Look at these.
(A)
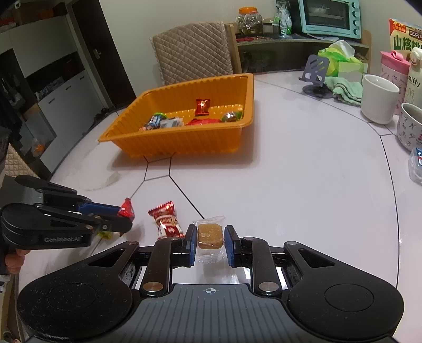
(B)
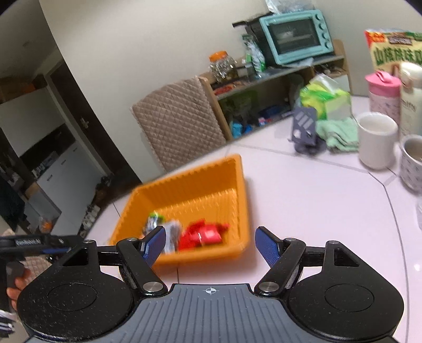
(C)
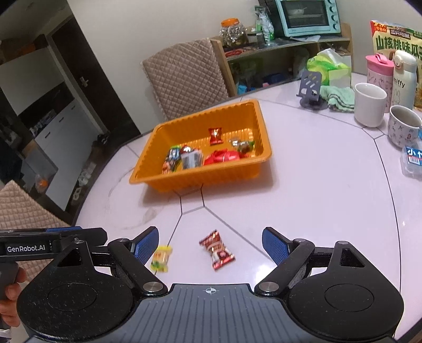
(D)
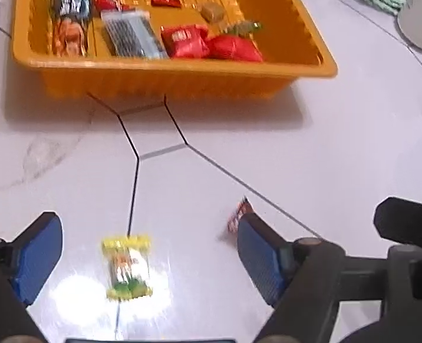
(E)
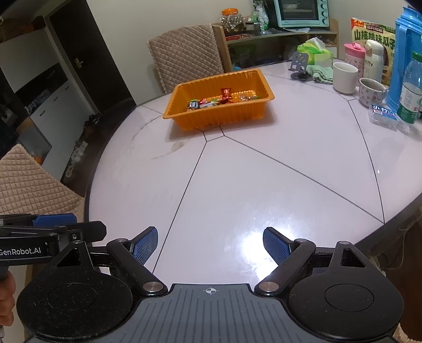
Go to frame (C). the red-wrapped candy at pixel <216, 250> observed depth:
277 millimeters
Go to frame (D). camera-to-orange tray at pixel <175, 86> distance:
370 millimeters
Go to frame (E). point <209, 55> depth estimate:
1107 millimeters
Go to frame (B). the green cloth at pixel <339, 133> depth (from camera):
348 millimeters
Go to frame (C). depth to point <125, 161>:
573 millimeters
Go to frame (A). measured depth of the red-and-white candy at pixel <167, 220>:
232 millimeters
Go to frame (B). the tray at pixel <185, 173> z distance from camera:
420 millimeters
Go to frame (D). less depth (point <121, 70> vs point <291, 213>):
point <121, 70>
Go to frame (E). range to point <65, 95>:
2054 millimeters
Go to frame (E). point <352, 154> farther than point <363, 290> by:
293 millimeters
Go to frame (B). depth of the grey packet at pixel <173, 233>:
359 millimeters
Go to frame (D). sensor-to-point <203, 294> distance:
308 millimeters
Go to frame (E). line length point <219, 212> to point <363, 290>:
300 millimeters
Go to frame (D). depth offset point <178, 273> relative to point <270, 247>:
196 millimeters
